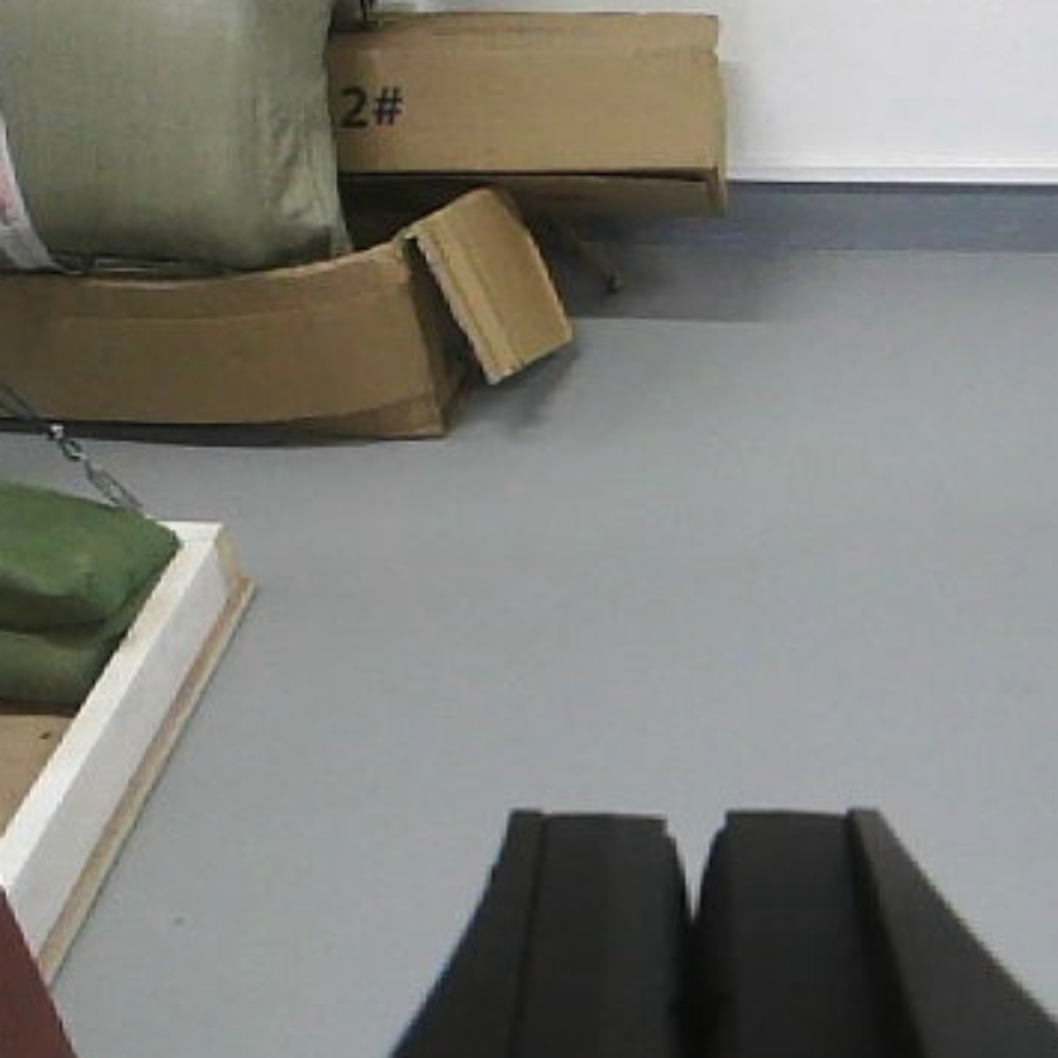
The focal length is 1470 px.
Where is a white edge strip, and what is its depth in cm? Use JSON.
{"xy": [43, 856], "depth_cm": 121.4}
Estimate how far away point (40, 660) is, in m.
1.400
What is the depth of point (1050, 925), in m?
1.233
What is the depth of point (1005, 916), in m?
1.240
